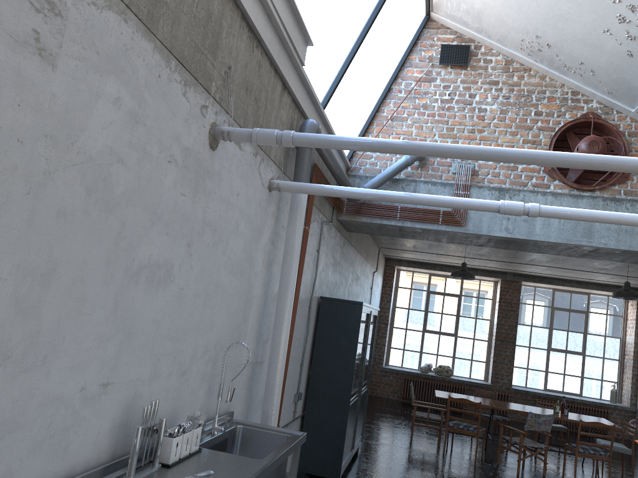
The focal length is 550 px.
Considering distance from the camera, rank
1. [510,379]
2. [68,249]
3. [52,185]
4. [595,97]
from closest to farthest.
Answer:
1. [52,185]
2. [68,249]
3. [595,97]
4. [510,379]

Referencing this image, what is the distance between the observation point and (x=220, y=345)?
158 inches

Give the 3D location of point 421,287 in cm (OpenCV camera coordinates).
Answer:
(305, 144, 1642)

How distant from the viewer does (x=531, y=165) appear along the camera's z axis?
7525 millimetres

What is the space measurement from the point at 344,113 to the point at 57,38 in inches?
202

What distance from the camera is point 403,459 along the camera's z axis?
28.6 ft

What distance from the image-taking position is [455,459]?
30.1 ft

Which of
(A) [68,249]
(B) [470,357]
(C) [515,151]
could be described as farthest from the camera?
(B) [470,357]

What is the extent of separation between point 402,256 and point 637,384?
22.4 feet

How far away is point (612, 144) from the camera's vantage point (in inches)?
299

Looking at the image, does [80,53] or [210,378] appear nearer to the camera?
[80,53]

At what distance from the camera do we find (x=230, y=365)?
14.0ft

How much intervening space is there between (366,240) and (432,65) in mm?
4231

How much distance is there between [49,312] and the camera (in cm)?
218

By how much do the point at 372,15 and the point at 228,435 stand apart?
4.62m

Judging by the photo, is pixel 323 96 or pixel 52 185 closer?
pixel 52 185

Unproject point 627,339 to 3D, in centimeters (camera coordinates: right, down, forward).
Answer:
(832, 272, 1492)

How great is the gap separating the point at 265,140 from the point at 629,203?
571 cm

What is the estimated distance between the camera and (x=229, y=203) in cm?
388

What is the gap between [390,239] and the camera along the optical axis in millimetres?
12209

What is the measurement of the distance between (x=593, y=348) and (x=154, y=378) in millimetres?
15008

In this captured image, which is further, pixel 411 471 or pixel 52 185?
pixel 411 471

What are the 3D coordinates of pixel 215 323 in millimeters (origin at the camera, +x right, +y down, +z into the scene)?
(-725, 598, 3884)
